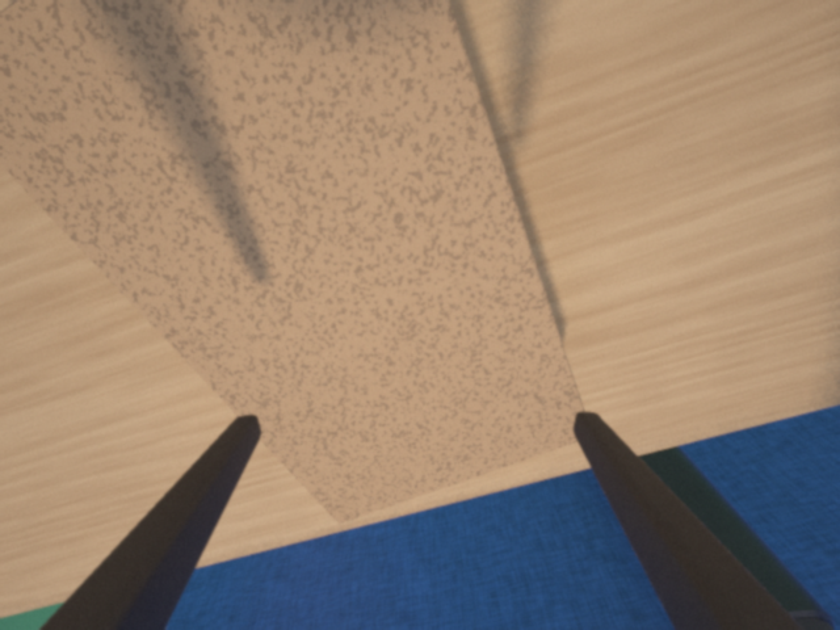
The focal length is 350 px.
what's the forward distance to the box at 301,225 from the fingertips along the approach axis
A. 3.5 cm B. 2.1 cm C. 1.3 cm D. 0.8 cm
A
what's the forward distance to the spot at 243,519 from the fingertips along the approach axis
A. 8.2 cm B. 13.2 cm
A
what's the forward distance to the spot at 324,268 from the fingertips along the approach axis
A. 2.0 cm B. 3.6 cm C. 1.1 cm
B
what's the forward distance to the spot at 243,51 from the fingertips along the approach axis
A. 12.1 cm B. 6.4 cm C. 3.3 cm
C
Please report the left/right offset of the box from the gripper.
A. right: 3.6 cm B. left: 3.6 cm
B
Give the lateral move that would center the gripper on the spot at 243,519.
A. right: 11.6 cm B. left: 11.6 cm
B
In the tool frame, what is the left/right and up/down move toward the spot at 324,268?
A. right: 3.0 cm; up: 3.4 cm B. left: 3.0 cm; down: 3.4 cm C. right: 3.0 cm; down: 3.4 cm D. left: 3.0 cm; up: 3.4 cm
D
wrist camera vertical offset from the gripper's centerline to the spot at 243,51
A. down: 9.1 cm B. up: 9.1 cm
B
